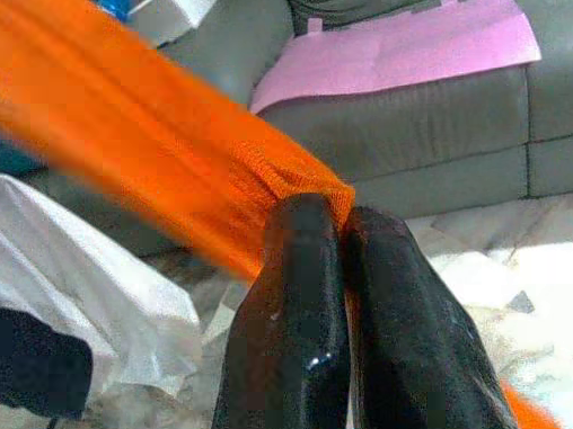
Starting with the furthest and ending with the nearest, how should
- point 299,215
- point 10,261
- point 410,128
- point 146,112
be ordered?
1. point 410,128
2. point 10,261
3. point 146,112
4. point 299,215

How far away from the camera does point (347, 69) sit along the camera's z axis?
853 millimetres

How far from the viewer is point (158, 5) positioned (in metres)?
1.041

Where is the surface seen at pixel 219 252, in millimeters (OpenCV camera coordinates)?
(-16, 9, 111)

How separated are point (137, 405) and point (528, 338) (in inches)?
32.88

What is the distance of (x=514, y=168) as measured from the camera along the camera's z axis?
0.925m

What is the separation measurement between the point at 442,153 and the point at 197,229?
2.777 feet

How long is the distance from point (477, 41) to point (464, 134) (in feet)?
0.568

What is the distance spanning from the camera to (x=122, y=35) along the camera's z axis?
11.9 centimetres

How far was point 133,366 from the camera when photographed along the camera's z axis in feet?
2.570

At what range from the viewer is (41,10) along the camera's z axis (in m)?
0.123

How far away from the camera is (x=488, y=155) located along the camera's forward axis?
88.9 cm

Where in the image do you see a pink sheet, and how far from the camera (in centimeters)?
[414, 42], 88.2 centimeters

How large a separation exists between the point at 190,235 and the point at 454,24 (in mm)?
931

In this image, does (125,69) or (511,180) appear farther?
(511,180)

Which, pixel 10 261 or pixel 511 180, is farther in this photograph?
pixel 511 180

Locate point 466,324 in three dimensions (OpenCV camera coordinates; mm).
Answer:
(25, 16, 64)

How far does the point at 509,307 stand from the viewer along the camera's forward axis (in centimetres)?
87.2
